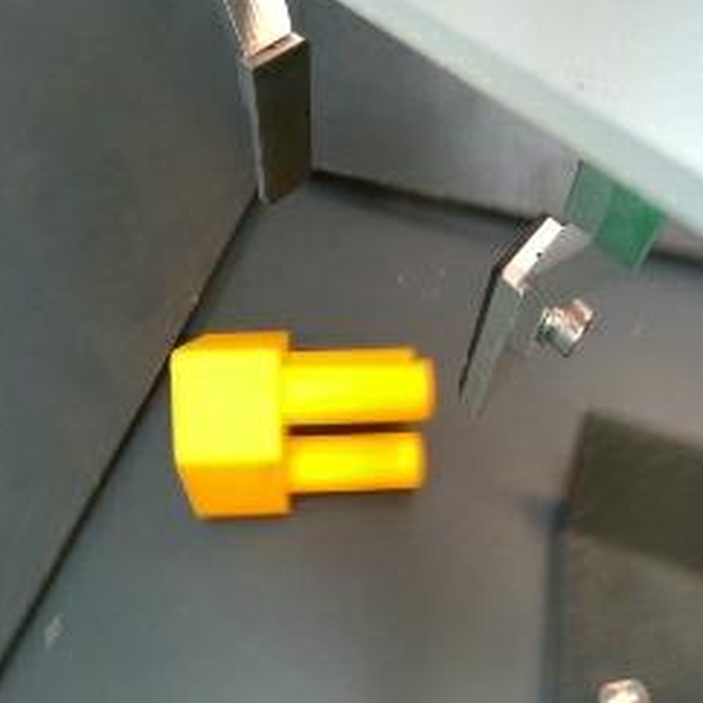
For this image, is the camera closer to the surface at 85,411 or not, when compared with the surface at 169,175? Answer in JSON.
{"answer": true}
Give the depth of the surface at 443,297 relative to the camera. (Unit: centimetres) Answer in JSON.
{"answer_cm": 26.9}
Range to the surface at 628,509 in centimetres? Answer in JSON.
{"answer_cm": 18.7}
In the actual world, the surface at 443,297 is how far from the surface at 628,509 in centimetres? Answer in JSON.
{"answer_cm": 12.5}
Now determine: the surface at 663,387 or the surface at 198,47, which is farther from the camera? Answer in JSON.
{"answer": "surface at 198,47"}
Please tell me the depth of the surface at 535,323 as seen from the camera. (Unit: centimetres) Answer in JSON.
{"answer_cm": 11.3}
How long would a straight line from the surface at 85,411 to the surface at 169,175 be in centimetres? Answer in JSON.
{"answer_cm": 11.3}
